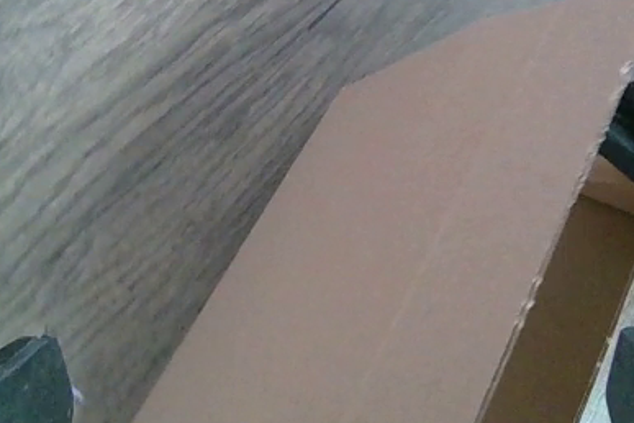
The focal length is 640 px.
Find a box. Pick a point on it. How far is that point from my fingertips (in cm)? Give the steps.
Where the fingertips would meet: at (339, 372), depth ~ 9.5 cm
Box: at (389, 361), depth ~ 13.5 cm
Ahead = object depth - fingertip depth = 13.5 - 9.5 = 4.0 cm
Right of the fingertips ~ 1.1 cm
Down from the fingertips ~ 1.2 cm
Distance = sqrt(ahead**2 + right**2 + down**2) = sqrt(4.0**2 + 1.1**2 + 1.2**2) = 4.3 cm
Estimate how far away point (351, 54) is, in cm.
32.0
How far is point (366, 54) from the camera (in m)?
0.322
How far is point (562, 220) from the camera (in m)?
0.126
